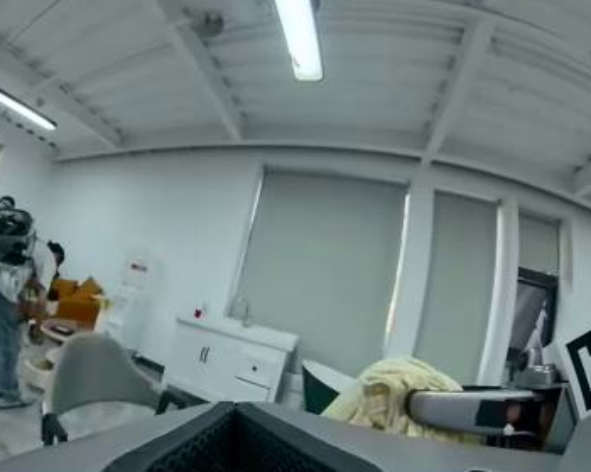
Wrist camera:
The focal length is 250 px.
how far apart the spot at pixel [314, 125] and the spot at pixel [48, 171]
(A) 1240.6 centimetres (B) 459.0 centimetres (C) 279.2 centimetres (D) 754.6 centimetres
(B) 459.0 centimetres
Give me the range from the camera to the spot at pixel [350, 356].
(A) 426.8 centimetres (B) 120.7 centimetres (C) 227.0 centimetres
(C) 227.0 centimetres
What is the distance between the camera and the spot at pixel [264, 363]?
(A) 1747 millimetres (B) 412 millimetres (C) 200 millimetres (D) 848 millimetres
(A) 1747 millimetres
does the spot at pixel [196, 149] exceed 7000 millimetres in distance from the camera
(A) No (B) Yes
(A) No
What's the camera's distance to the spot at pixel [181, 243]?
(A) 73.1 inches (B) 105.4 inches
(B) 105.4 inches
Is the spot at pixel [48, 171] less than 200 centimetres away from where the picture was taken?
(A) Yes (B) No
(B) No
